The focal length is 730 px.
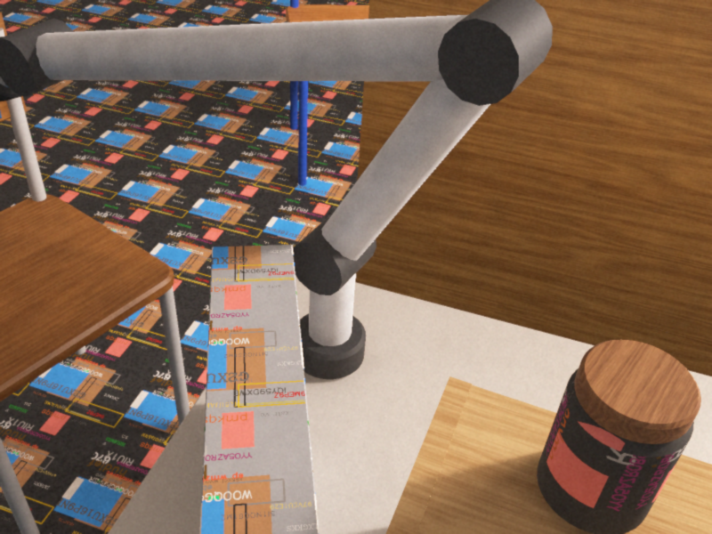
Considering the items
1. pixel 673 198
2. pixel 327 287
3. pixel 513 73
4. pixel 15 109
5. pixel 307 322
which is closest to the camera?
pixel 513 73

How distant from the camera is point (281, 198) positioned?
2371mm

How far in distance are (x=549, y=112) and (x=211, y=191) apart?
1600 mm

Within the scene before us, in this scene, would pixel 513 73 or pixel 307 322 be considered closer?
pixel 513 73

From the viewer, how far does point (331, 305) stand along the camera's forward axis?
0.672 meters

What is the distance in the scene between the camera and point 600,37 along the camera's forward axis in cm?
88.0

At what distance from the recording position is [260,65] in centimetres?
54.4

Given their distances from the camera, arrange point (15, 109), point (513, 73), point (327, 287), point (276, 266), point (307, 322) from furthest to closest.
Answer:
point (15, 109) → point (307, 322) → point (327, 287) → point (276, 266) → point (513, 73)

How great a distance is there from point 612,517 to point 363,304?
446mm

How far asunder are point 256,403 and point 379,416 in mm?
256

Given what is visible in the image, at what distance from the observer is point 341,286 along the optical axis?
635 millimetres

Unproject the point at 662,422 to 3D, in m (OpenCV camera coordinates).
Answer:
(0.146, 0.074, 0.346)

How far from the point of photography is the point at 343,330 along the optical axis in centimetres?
69.8

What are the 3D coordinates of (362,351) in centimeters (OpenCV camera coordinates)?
(0.7, 8.3, 72.0)

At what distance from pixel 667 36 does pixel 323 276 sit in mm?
530

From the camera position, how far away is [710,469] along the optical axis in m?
0.446

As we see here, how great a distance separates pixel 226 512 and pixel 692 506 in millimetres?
269

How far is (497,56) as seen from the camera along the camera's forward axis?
443mm

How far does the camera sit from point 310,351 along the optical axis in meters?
0.700

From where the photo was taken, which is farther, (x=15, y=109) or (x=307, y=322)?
(x=15, y=109)

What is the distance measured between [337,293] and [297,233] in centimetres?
158.3

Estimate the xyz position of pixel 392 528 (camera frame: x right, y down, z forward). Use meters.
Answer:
(0.020, 0.145, 0.402)
